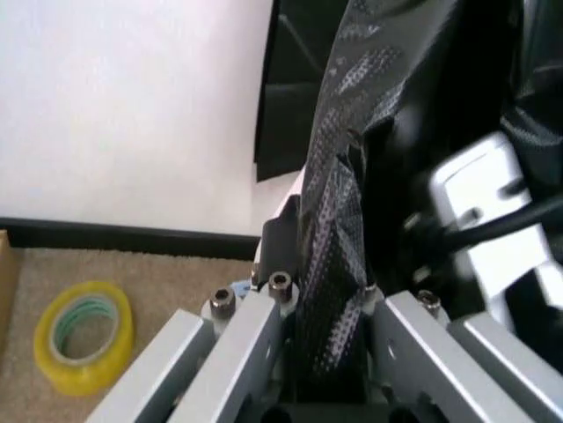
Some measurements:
Input: Tell me how far into the scene the spot at pixel (165, 389) sits, measured from the camera.
Output: Roughly 67 mm
Input: Estimate depth: the spot at pixel (68, 70).
Output: Roughly 372 mm
Input: Tell me how far into the scene the spot at pixel (338, 337) sits, measured from the camera.
Output: Roughly 85 mm
Input: Seen from the camera, which is farther off, the spot at pixel (214, 333) or the spot at pixel (171, 23)?
Output: The spot at pixel (171, 23)
Input: What is the distance between the camera and the spot at pixel (234, 53)?
Output: Roughly 388 mm
Input: In this picture, how far from the camera is the spot at pixel (100, 361)?
Output: Roughly 401 mm
Input: How far apart are the spot at pixel (165, 389) and the spot at pixel (100, 361) in real space, point to point?
Output: Roughly 423 mm
